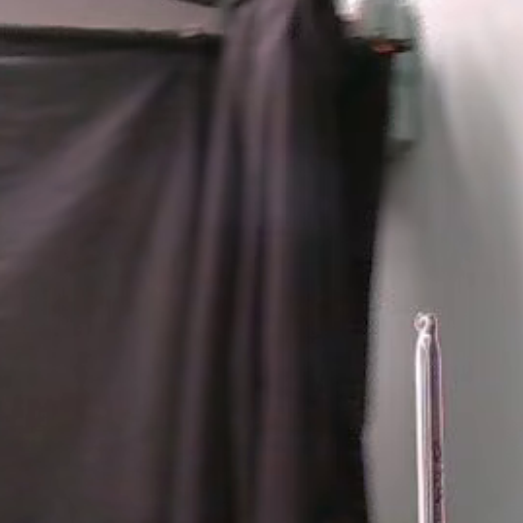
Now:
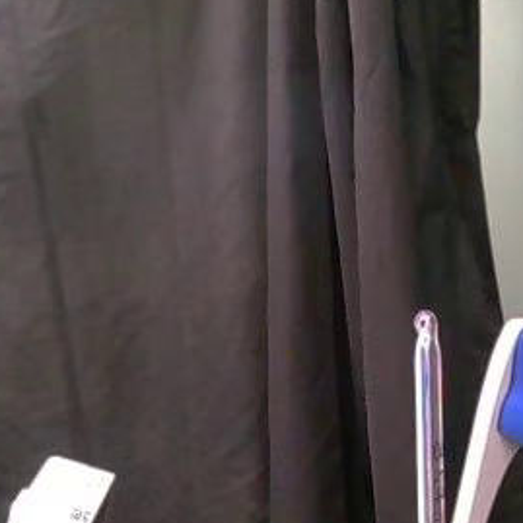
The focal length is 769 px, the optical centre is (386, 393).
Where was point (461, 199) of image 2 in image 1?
[351, 501]
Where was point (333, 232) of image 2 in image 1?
out of view
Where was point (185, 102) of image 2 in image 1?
[104, 387]
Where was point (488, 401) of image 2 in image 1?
out of view
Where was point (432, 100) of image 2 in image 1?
[330, 416]
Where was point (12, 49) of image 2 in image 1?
out of view
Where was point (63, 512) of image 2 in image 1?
out of view
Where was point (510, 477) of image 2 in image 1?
out of view
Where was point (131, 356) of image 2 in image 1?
out of view
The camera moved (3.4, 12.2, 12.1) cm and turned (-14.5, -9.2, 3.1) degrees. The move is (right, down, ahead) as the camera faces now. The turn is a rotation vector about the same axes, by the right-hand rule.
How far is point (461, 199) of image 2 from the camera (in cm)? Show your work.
In image 1: (351, 501)
Lens distortion: small
With the camera's turn undone = (351, 501) rotated by (14.5, 9.2, -3.1) degrees = (476, 303)
Parallax in y = 303 − 199 = 104 px
Pixels from centre = 303 − 393 = -90 px
Depth = (focal length × move down − pixels from centre × move ahead) / parallax = (769 × 12.2 − (-90) × 12.1) / 104 = (9381.8 − (-1089)) / 104 = 10470.8 / 104 = 100.7 cm
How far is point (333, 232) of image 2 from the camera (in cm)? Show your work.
In image 1: out of view, so can't triangulate
Depth by eye ≈ 99.4 cm
